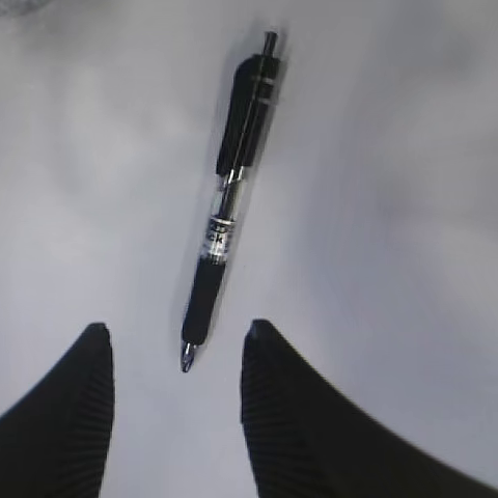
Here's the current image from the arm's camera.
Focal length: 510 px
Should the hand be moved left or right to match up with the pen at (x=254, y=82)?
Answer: Right
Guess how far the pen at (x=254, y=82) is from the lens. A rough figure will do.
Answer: 8 inches
